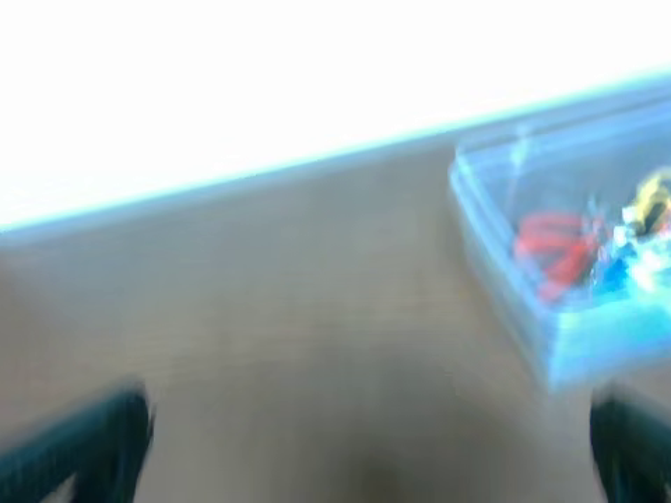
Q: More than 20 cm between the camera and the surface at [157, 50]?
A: Yes.
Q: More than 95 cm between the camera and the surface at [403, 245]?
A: No.
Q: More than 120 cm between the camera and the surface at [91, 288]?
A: No.
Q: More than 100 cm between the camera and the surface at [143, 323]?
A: No.
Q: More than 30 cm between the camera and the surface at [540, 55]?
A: Yes.
